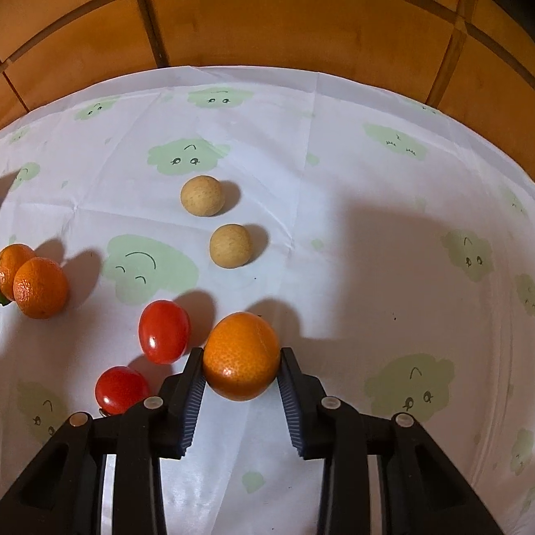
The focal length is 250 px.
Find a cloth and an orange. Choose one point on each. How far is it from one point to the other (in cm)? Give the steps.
Cloth: at (412, 270), depth ≈ 13.5 cm
Orange: at (240, 353), depth ≈ 10.0 cm
Difference across the image ≈ 11.5 cm
Depth difference = 13.5 - 10.0 = 3.5 cm
Distance = sqrt(difference across the image^2 + depth difference^2) = sqrt(11.5^2 + 3.5^2) = 12.0 cm
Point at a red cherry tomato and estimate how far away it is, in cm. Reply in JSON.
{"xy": [122, 387], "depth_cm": 10.3}
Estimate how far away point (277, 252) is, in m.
0.144
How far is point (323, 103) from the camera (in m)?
0.191
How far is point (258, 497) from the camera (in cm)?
9.8
